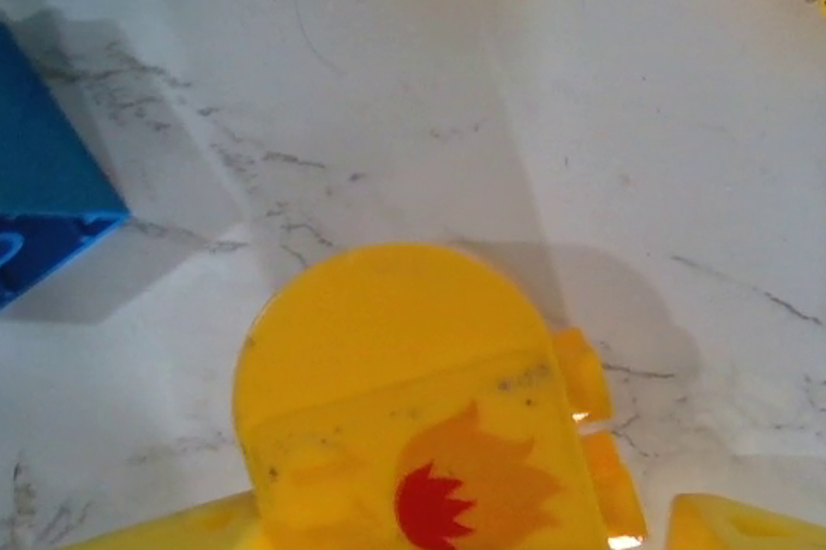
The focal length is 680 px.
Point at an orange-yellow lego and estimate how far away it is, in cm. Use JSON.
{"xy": [441, 511], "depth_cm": 7.5}
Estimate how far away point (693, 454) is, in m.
0.11
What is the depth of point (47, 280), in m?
0.11
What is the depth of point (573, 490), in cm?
7.4
